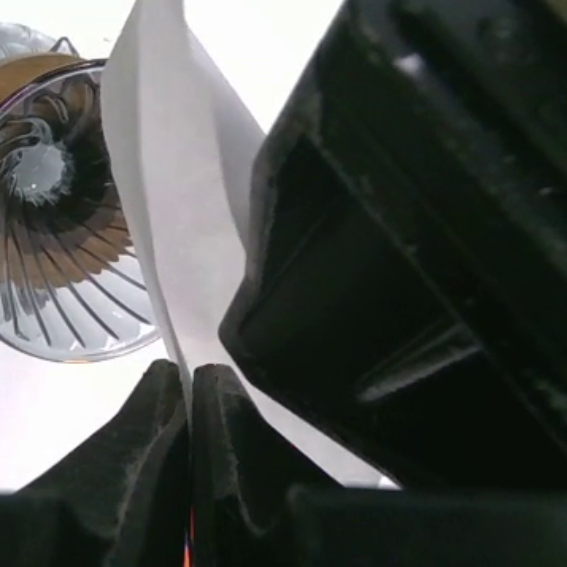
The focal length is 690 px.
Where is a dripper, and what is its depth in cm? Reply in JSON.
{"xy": [40, 208], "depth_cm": 29.8}
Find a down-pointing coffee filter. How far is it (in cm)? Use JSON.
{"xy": [170, 145], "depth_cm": 12.1}
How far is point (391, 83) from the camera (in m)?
0.046
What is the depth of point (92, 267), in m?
0.294
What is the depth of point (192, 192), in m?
0.125
